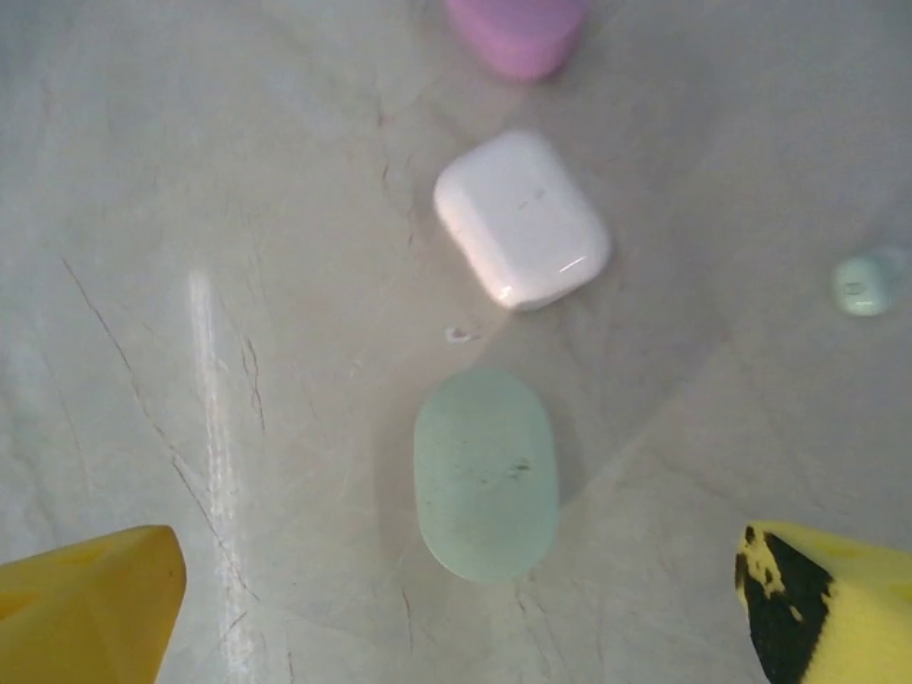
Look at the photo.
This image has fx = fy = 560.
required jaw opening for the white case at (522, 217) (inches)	1.7
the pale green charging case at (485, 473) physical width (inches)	1.6
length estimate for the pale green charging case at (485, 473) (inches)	2.4
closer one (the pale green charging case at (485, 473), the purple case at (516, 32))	pale green charging case
